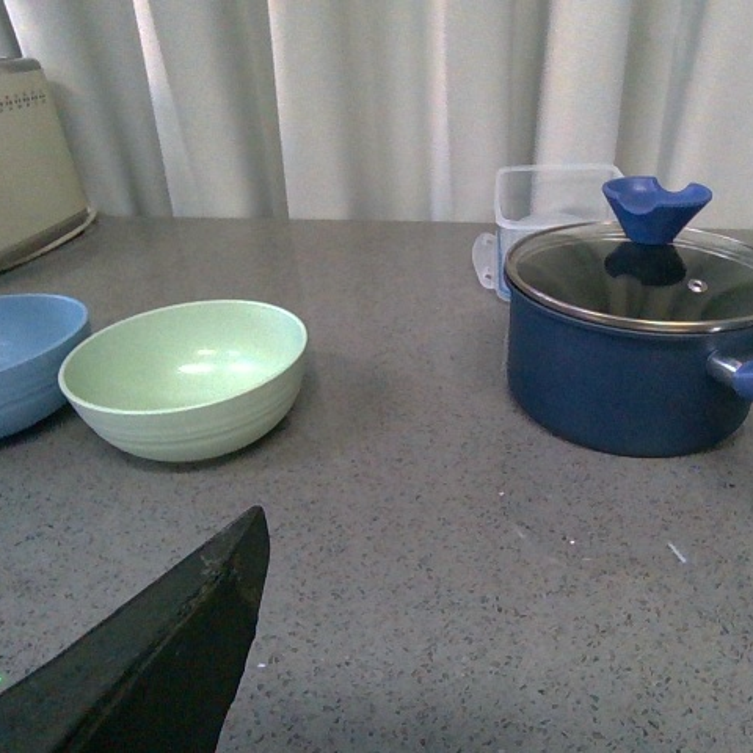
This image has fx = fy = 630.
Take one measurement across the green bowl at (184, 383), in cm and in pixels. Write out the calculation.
True size: about 12.9 cm
Opposite edges: (58, 380), (301, 380)
Size in the image = 301 - 58 = 243 px
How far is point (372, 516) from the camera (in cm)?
32.4
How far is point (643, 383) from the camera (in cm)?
33.6
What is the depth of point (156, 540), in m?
0.311
